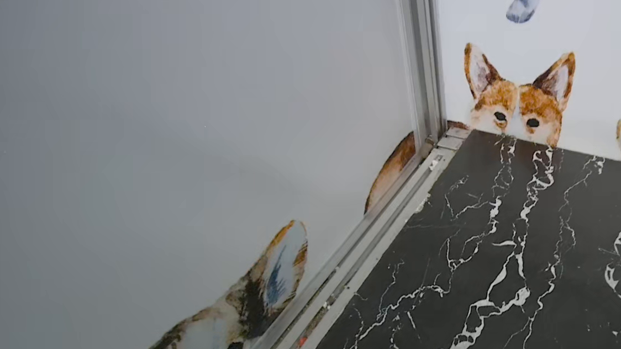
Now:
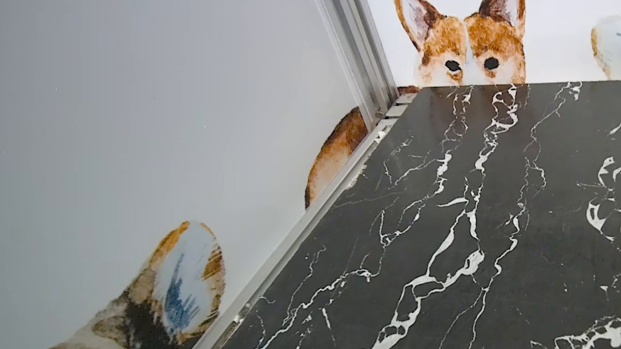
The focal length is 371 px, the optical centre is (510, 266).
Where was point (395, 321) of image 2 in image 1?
[465, 331]
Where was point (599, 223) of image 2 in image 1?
[613, 283]
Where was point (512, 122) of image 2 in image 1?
[549, 182]
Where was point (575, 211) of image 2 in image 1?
[597, 270]
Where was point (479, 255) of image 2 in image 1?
[526, 291]
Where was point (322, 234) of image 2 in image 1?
[399, 249]
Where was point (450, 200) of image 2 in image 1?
[501, 241]
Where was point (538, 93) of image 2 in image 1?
[570, 159]
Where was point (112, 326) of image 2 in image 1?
[236, 297]
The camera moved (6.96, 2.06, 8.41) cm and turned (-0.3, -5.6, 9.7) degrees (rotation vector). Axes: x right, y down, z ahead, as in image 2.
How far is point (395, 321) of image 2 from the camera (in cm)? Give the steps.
In image 1: (465, 331)
Lens distortion: small
Without the rotation = (465, 331) rotated by (0.3, 5.6, -9.7) degrees = (513, 332)
Parallax in x = 513 - 395 = 118 px
Pixels from centre = 513 - 510 = 3 px
Depth = (focal length × move right - pixels from centre × move ahead) / parallax = (371 × 6.96 - 3 × 8.41) / 118 = (2582.16 - 25.23) / 118 = 2556.93 / 118 = 21.7 cm
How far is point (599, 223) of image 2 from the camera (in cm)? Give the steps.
In image 1: (613, 283)
Lens distortion: small
Without the rotation = (613, 283) rotated by (0.3, 5.6, -9.7) degrees = (654, 260)
Parallax in x = 654 - 599 = 55 px
Pixels from centre = 654 - 510 = 144 px
Depth = (focal length × move right - pixels from centre × move ahead) / parallax = (371 × 6.96 - 144 × 8.41) / 55 = (2582.16 - 1211.04) / 55 = 1371.12 / 55 = 24.9 cm
